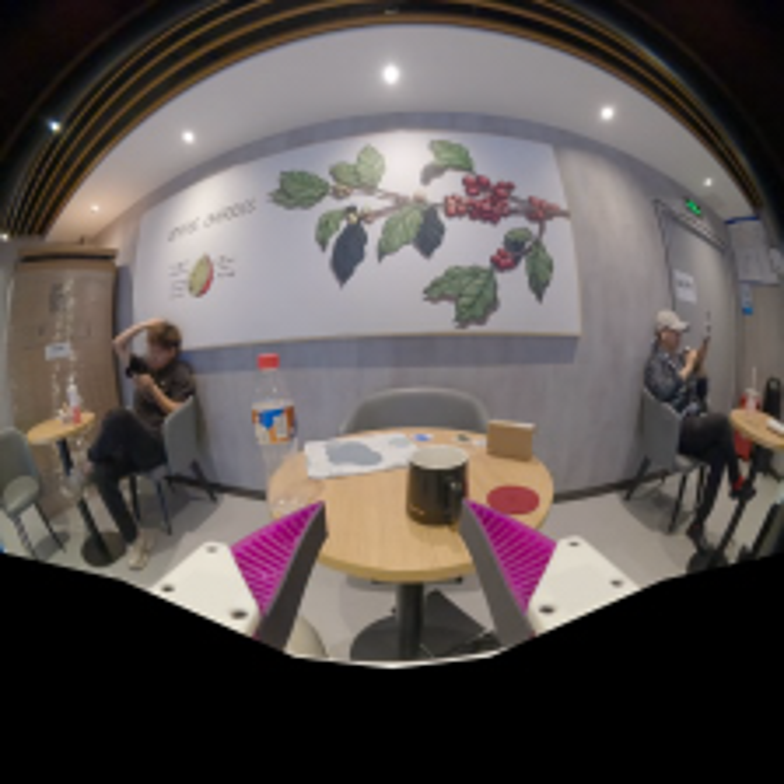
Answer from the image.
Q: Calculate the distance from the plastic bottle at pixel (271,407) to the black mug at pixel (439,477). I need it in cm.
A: Roughly 24.3 cm in a straight line.
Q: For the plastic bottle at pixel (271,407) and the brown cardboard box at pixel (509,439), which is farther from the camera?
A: Probably the brown cardboard box.
